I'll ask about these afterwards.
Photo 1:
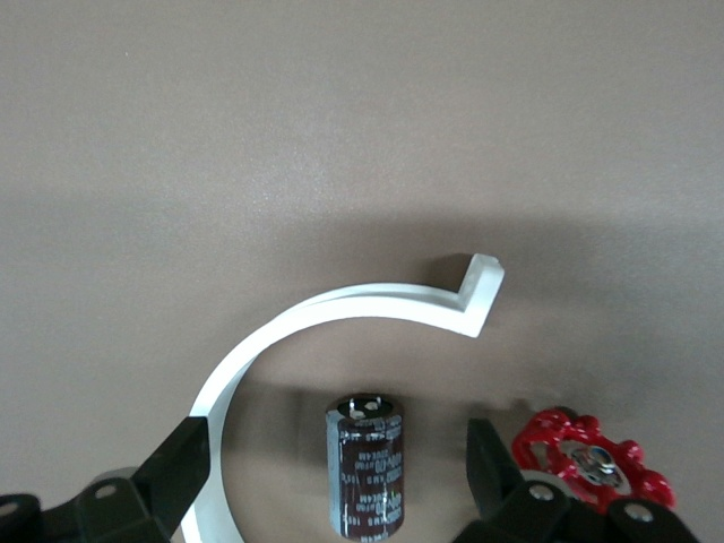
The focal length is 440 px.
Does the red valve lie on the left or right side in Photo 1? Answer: right
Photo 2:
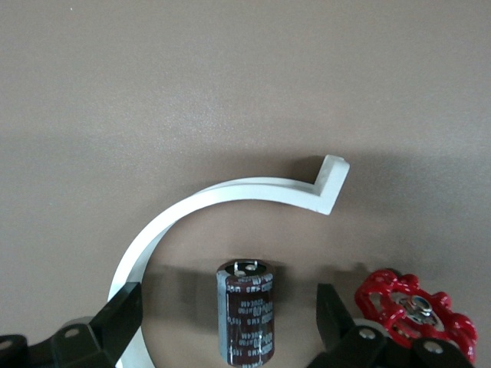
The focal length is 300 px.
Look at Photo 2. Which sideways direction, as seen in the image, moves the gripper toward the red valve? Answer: right
